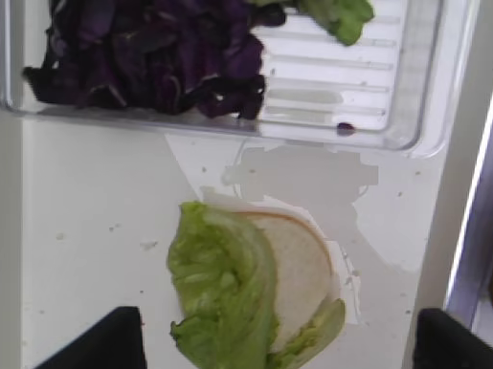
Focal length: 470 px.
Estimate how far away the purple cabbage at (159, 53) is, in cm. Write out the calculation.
Physical size: about 10.0 cm
Edges: (47, 45), (261, 61)
Size in pixels = sqrt((261 - 47)^2 + (61 - 45)^2) = 215 px
Distance from the camera = focal length * physical size / size in pixels = 470 * 10.0 / 215 = 21.9 cm
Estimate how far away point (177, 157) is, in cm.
26.0
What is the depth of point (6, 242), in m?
0.267
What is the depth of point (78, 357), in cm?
9.0
